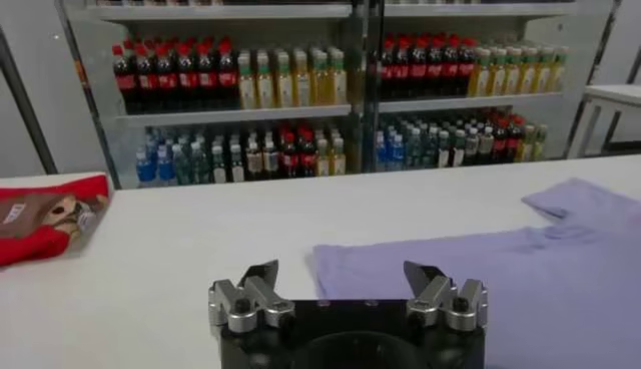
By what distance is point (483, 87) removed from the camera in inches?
55.37

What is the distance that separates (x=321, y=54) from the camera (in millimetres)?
1243

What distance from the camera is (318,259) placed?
38.7 centimetres

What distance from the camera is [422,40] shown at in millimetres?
1315

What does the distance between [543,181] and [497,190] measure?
0.10 m

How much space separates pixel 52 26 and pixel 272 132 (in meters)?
1.20

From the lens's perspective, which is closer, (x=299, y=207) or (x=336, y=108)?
(x=299, y=207)

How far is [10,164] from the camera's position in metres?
1.79

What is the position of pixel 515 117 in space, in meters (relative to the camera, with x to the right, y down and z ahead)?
(0.935, -0.330, 1.579)

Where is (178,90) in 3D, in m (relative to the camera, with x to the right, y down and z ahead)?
(-0.526, -0.349, 1.199)

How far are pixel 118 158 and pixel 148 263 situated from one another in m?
1.02

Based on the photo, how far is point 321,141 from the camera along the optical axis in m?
1.38

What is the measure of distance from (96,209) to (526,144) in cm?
170.3

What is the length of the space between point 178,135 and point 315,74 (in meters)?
0.66

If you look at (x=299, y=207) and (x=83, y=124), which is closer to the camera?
(x=299, y=207)

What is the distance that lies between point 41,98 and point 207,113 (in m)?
1.17

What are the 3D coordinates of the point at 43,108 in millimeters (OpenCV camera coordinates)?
(-1480, -410, 1727)

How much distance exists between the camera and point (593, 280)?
1.167ft

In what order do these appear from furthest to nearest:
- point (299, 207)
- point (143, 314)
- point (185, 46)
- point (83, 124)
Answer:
point (83, 124), point (185, 46), point (299, 207), point (143, 314)

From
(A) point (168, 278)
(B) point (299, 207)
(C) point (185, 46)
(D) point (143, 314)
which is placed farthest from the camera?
(C) point (185, 46)

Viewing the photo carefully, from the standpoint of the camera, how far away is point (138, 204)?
499 mm

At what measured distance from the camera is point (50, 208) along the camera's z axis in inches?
17.43

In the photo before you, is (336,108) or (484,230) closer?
(484,230)
